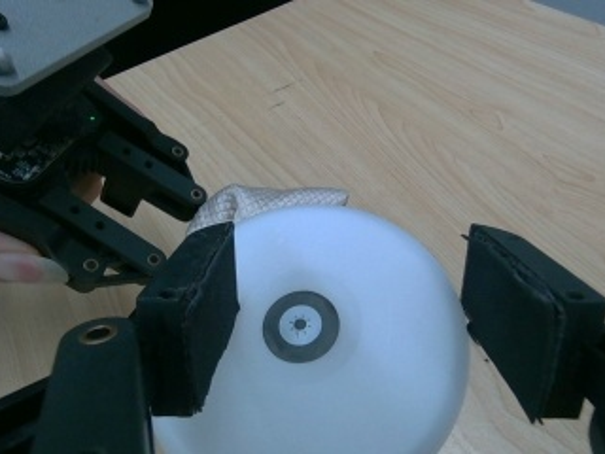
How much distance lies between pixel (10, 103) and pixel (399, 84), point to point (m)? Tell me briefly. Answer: approx 0.305m
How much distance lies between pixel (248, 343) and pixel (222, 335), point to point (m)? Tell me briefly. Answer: approx 0.010m
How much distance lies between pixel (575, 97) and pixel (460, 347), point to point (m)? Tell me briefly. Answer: approx 0.324m
